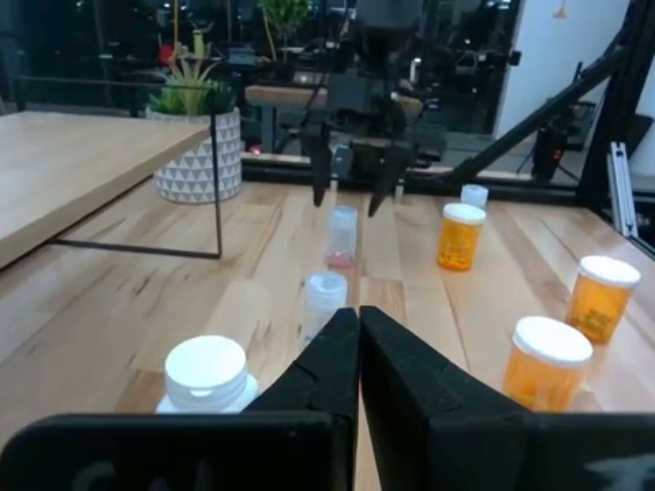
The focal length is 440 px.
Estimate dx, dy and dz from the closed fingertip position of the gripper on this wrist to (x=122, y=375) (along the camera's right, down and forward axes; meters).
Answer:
(-0.159, 0.076, 0.210)

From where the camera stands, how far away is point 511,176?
2.595ft

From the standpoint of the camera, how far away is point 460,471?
0.158 feet

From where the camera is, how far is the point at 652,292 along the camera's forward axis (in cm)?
48.4

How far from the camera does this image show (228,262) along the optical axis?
1.593ft

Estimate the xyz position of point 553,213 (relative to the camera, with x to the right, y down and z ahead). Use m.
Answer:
(0.350, -0.050, 0.695)

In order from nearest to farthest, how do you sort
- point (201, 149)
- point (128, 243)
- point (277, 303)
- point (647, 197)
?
point (277, 303), point (128, 243), point (201, 149), point (647, 197)

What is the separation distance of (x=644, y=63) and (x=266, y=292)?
2.097ft

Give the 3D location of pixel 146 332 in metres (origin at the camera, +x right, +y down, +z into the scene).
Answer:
(-0.153, 0.073, 0.367)

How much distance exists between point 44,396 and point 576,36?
14.042ft

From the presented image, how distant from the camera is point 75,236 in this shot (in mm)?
516

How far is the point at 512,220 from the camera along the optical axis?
2.162 feet

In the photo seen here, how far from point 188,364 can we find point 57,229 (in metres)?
0.095

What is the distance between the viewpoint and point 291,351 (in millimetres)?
358

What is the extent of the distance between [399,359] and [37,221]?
7.85 inches

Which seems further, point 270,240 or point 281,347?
point 270,240

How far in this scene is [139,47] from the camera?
3.279 meters

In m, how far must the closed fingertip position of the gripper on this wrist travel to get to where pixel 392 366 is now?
0.036

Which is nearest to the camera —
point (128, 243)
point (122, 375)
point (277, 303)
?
point (122, 375)

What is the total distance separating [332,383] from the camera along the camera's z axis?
6.6 cm

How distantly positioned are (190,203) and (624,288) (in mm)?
524

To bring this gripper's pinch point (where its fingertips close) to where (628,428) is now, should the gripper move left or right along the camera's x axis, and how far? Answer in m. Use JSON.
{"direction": "right", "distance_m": 0.017}

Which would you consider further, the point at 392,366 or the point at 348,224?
the point at 348,224

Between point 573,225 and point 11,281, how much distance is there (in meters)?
0.711

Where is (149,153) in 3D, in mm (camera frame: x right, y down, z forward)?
(-132, -68, 322)

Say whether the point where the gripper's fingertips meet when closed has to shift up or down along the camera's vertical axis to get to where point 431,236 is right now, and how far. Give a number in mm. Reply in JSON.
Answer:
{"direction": "up", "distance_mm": 32}

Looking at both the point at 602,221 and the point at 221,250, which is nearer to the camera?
the point at 221,250
